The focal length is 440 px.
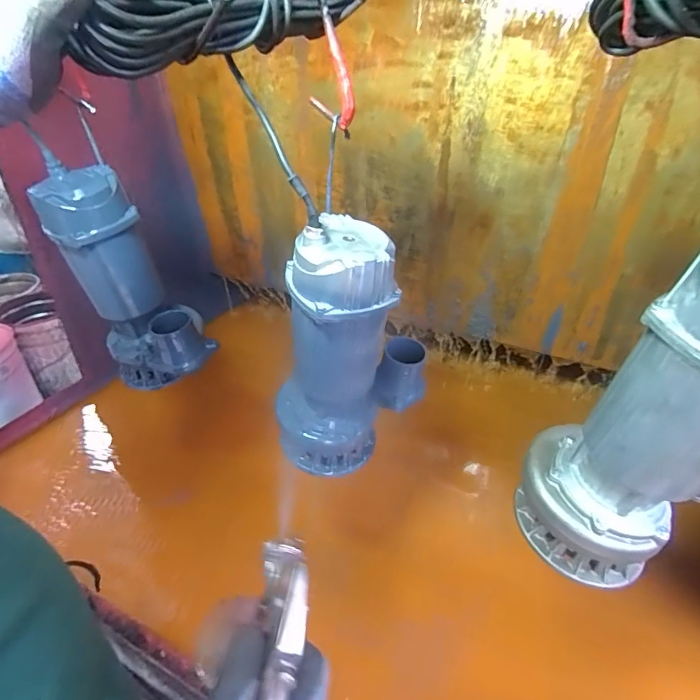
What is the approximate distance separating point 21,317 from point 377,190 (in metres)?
1.39

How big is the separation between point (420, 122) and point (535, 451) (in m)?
0.90

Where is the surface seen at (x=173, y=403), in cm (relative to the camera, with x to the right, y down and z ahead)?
(-63.8, 19.5, 157.6)

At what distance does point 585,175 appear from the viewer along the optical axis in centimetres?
101.4

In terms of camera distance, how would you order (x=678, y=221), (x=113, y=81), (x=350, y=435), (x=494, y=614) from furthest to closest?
1. (x=113, y=81)
2. (x=494, y=614)
3. (x=678, y=221)
4. (x=350, y=435)

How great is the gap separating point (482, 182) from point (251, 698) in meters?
1.15

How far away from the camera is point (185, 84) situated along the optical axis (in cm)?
134.2

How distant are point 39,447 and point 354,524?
3.140 ft

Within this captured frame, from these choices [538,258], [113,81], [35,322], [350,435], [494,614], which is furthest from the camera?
[35,322]

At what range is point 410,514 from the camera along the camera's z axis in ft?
4.04

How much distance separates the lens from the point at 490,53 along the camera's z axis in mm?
987

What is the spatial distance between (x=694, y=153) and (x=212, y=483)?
143.0 cm

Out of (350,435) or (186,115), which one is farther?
(186,115)

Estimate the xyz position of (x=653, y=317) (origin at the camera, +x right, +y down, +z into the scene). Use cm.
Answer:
(26.4, -2.8, 38.0)

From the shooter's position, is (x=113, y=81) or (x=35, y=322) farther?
(x=35, y=322)

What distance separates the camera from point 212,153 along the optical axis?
1.45 metres

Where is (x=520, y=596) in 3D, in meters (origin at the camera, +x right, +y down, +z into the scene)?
(0.413, 0.598, 1.057)

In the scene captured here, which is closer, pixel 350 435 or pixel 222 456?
pixel 350 435

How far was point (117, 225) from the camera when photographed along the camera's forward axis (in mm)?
686

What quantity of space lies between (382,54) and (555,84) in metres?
0.42

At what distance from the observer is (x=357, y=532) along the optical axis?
1.22 meters

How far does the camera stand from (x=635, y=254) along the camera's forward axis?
3.397 ft

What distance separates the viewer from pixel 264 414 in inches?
59.27
